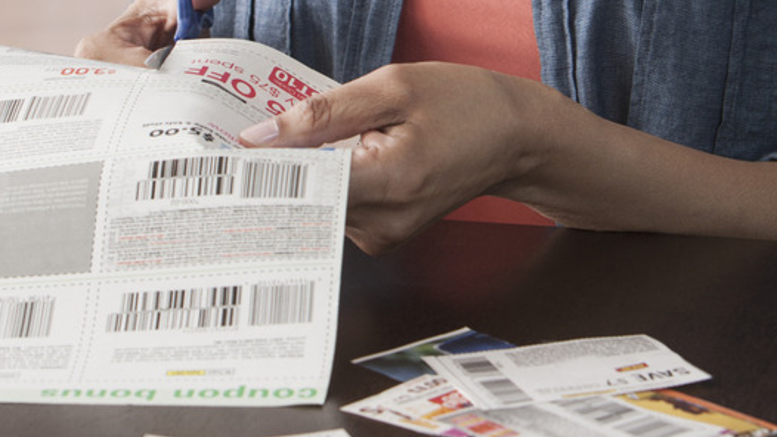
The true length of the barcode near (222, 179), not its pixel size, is 2.8 inches.
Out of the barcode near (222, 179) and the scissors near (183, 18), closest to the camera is the barcode.
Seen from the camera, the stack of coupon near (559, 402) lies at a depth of 24.8 inches.
